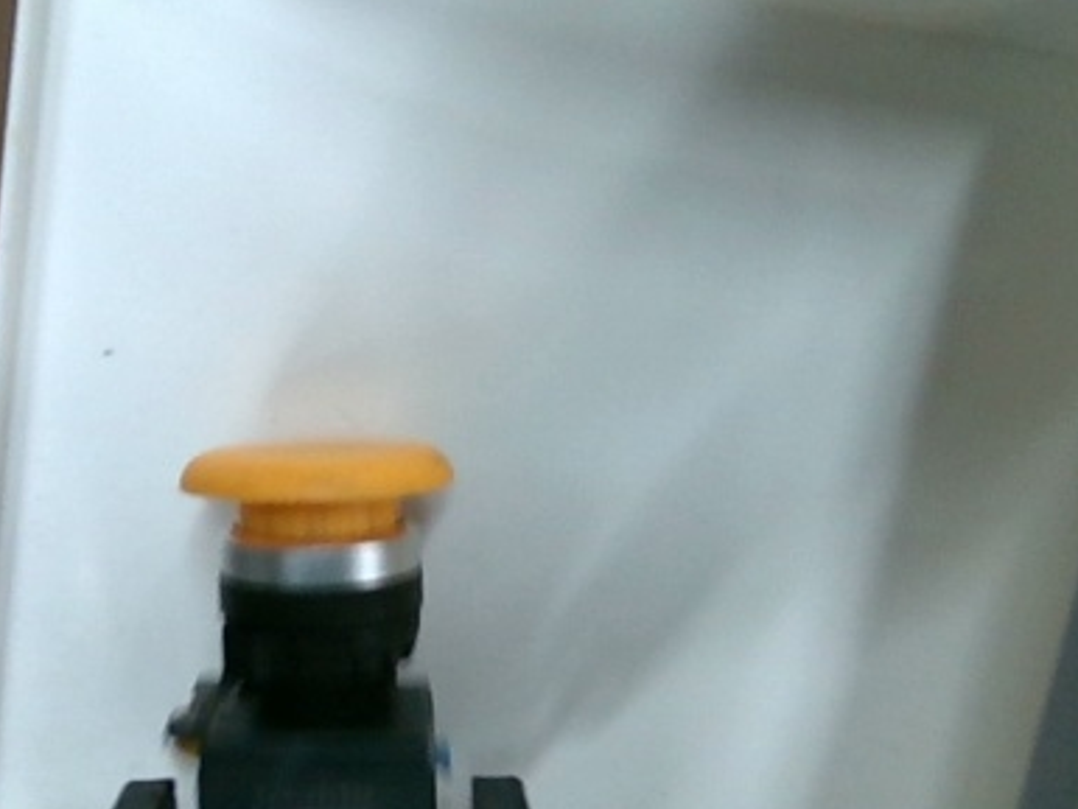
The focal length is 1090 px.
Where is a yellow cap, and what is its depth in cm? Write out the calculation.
Location: (295, 491)
Edge pixels: (194, 494), (424, 494)
Span in pixels = 424 - 194 = 230 px
Actual span ≈ 3.1 cm
Distance from the camera = focal length * actual span / span in pixels = 1090 * 3.1 / 230 = 14.7 cm
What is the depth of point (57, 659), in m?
0.179
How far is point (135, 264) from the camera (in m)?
0.168
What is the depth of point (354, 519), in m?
0.145
